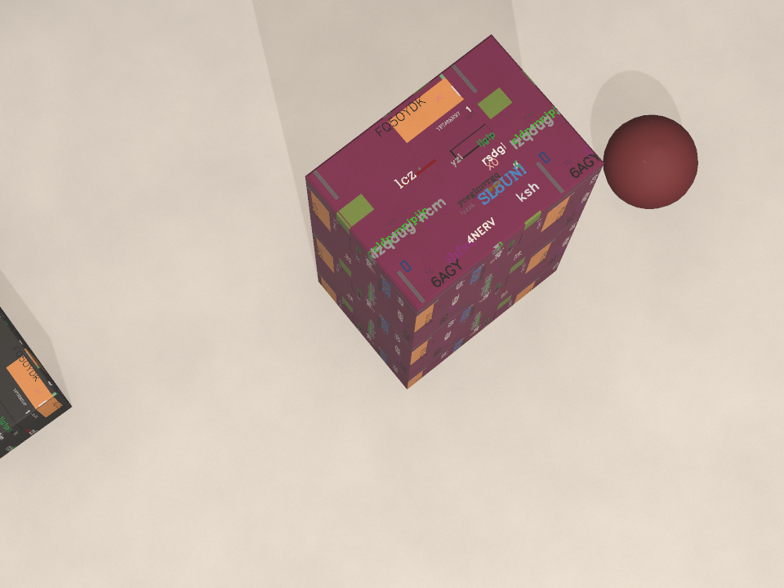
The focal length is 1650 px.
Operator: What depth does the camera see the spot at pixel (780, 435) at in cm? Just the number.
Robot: 74.5
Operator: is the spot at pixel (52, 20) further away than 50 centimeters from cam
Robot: Yes.
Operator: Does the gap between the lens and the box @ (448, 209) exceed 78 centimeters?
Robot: No.
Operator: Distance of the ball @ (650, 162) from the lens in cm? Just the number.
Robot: 73.0
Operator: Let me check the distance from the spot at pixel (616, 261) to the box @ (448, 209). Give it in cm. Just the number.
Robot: 18.4
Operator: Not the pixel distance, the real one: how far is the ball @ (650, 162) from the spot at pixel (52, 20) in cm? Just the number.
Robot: 29.1
